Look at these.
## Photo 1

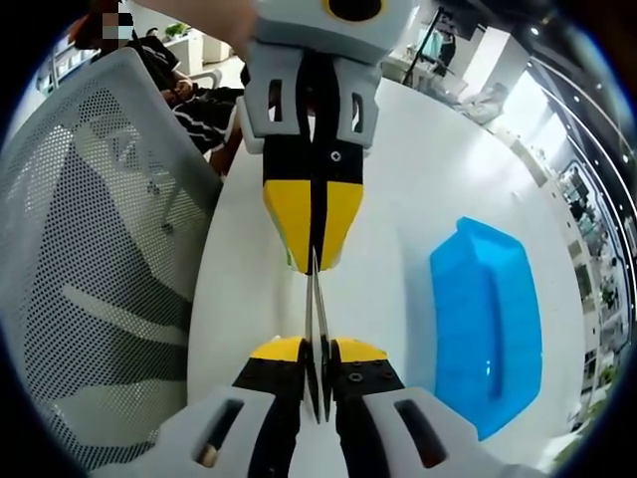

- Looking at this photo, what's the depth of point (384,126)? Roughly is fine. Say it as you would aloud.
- twenty-eight centimetres
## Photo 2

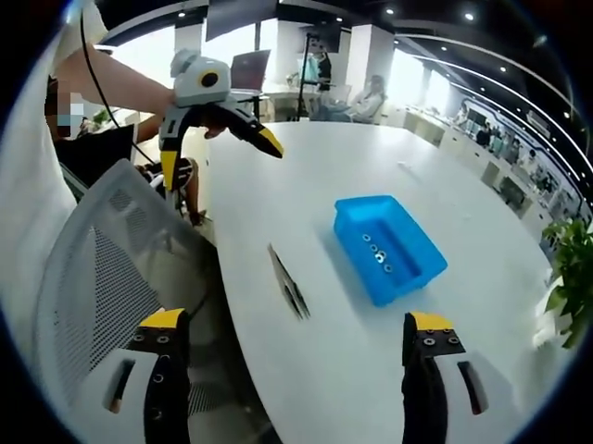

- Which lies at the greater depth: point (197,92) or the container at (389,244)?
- the container at (389,244)
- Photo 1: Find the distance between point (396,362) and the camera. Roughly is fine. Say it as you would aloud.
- twelve centimetres
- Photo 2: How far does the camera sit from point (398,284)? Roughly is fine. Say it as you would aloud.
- twenty-five centimetres
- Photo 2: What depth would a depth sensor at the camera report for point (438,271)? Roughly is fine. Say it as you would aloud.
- twenty-one centimetres
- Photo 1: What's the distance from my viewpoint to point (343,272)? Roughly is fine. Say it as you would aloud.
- fifteen centimetres
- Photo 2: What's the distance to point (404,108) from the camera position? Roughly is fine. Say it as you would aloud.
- two hundred thirty-four centimetres
